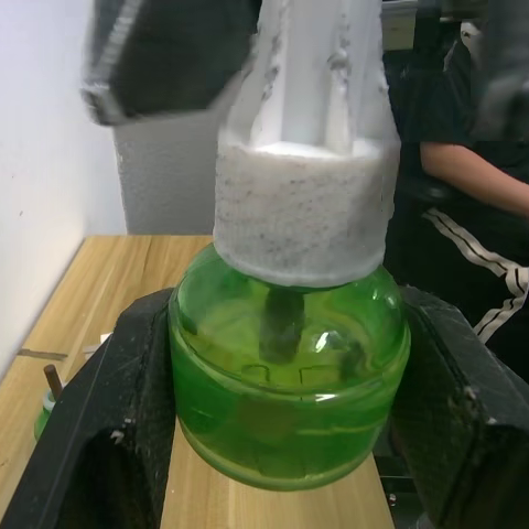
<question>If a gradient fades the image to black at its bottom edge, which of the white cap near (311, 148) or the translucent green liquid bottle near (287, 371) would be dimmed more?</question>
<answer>the translucent green liquid bottle</answer>
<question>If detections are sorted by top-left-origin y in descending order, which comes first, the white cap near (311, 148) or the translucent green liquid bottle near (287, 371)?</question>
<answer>the translucent green liquid bottle</answer>
